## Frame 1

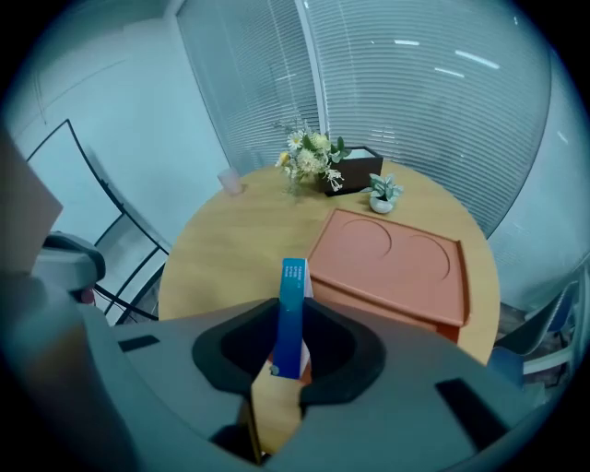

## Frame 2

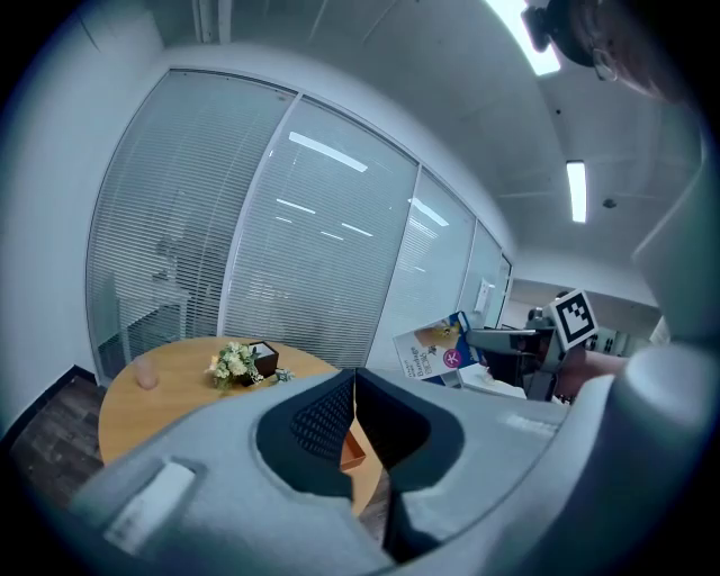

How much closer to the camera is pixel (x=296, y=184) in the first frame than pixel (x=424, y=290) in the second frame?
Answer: 1.213 metres
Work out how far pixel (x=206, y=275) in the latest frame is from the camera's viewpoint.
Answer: 0.782 metres
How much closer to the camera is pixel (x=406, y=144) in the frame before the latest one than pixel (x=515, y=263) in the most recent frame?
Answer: 2.551 metres
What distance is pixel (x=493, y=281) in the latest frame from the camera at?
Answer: 2.459 metres
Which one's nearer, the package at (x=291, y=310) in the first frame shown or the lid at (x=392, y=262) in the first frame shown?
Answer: The package
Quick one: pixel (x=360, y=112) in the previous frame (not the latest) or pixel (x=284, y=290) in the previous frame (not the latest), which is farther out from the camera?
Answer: Pixel (x=360, y=112) in the previous frame (not the latest)
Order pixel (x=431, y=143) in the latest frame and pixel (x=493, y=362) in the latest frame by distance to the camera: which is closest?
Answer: Pixel (x=493, y=362) in the latest frame
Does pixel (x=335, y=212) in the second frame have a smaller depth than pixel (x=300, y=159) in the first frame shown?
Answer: No
